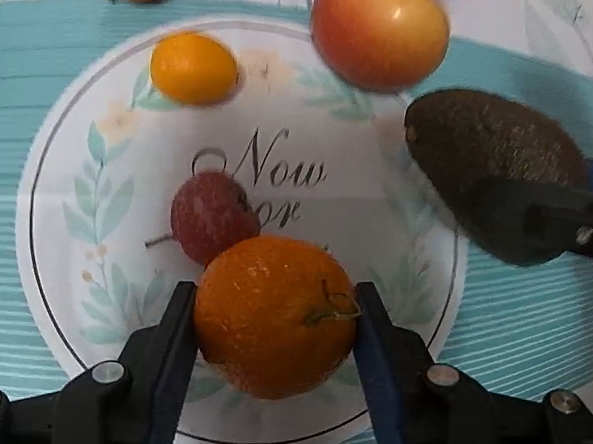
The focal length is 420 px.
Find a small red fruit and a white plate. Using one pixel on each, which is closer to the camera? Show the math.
Small red fruit: at (211, 216), depth: about 13.7 cm
White plate: at (319, 154), depth: about 19.2 cm
Comparison: 13.7 < 19.2
Closer: small red fruit
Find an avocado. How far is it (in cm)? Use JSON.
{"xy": [464, 136], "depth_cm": 13.2}
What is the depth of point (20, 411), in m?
0.07
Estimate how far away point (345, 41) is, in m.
0.18
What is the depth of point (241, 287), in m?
0.10
